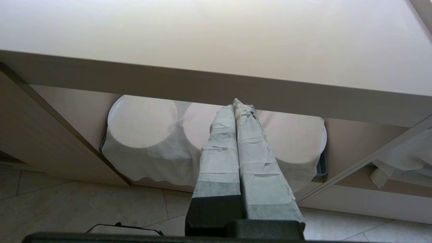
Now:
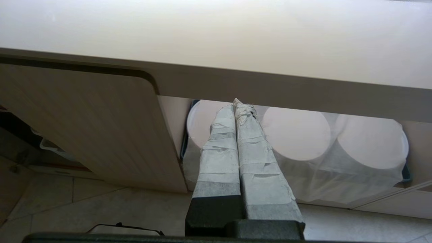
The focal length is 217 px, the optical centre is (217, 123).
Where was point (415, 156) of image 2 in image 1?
[332, 150]
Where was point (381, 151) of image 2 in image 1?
[299, 146]
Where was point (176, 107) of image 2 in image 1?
[82, 98]
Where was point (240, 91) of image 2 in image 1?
[84, 79]
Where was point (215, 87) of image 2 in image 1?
[59, 75]
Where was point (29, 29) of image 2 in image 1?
out of view
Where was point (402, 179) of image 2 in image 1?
[316, 174]
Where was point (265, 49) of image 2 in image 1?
[100, 37]
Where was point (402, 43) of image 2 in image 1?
[248, 31]
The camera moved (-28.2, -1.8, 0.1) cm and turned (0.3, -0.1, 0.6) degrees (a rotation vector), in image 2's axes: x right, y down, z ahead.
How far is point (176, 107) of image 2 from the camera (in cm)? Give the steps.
In image 1: (82, 98)
Lens distortion: small
Without the rotation = (82, 98) rotated by (-0.3, 0.1, -0.6) degrees = (82, 101)
Disparity in x = 82 - 176 = -94 px
Pixels from centre = 82 - 217 = -135 px
Depth = (focal length * move right - pixels from centre * move ahead) / disparity = (217 * (-28.2) - (-135) * 0.1) / (-94) = (-6119.4 - (-13.5)) / (-94) = -6105.9 / (-94) = 65.0 cm
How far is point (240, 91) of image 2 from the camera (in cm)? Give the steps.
In image 1: (84, 79)
Lens distortion: small
Without the rotation = (84, 79) rotated by (-0.3, 0.1, -0.6) degrees = (84, 82)
Disparity in x = 84 - 240 = -156 px
Pixels from centre = 84 - 217 = -133 px
Depth = (focal length * move right - pixels from centre * move ahead) / disparity = (217 * (-28.2) - (-133) * 0.1) / (-156) = (-6119.4 - (-13.3)) / (-156) = -6106.1 / (-156) = 39.1 cm
